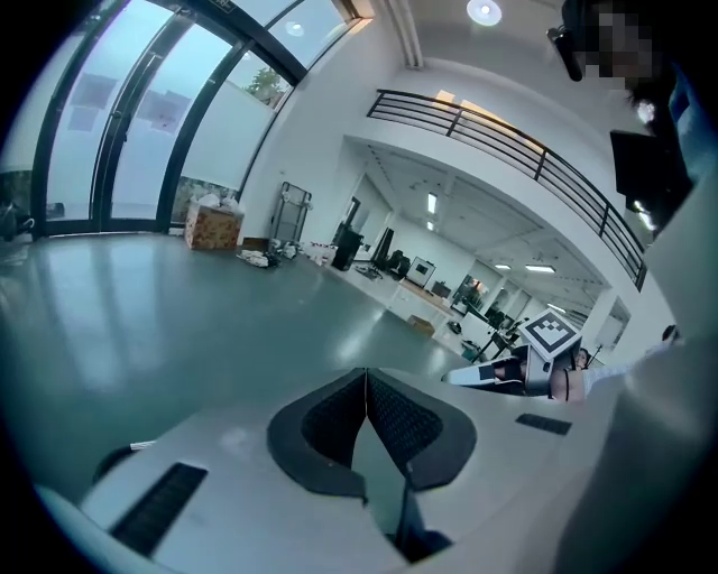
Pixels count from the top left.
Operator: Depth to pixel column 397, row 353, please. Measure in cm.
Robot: Around 161.1 centimetres
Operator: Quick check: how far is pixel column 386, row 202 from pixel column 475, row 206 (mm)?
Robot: Around 3460 millimetres
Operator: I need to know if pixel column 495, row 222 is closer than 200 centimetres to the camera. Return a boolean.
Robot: False
